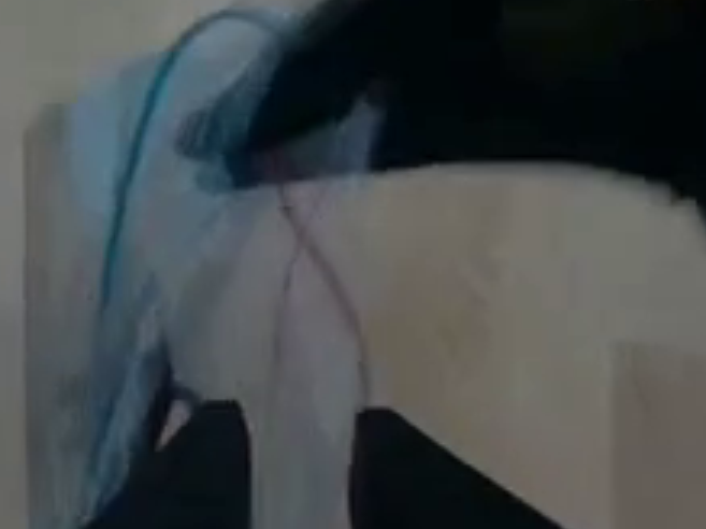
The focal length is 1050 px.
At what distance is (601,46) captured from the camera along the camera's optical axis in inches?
5.49

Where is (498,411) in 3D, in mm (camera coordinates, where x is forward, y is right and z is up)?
(348, 45, -47)

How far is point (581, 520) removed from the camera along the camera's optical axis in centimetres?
34.3

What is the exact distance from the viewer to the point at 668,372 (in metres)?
0.37

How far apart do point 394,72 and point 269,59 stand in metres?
0.02

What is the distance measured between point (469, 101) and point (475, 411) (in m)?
0.21

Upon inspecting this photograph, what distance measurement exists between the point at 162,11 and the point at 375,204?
0.332 feet

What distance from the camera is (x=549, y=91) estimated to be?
14.5 cm

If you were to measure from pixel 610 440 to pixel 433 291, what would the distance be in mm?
74

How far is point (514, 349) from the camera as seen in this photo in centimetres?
35.6

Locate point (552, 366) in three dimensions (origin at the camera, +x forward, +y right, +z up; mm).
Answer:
(358, 64, -34)

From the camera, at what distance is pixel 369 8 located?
146mm

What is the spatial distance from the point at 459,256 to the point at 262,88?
0.21 metres

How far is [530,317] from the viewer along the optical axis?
36.2 centimetres

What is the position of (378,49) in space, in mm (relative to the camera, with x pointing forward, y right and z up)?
(149, 3, 30)

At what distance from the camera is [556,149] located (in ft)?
0.49

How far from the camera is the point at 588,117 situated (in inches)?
5.71

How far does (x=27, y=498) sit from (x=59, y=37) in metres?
0.16
